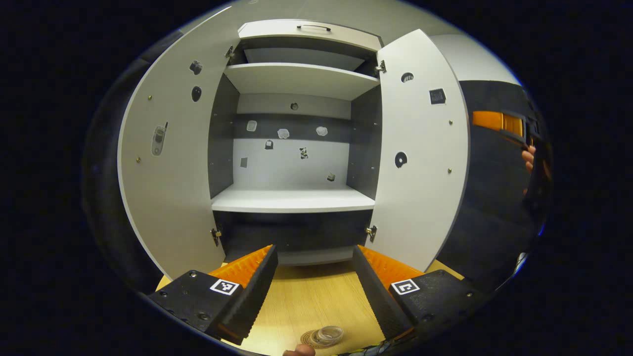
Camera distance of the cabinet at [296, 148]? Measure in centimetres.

61.1 cm.

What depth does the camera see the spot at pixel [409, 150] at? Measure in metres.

0.292 m.

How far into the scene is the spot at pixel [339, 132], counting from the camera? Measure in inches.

25.1 in.

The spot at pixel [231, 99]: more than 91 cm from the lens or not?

No.

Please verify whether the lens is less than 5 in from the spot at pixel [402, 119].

No.

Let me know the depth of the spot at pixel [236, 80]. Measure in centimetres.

38.4 cm.

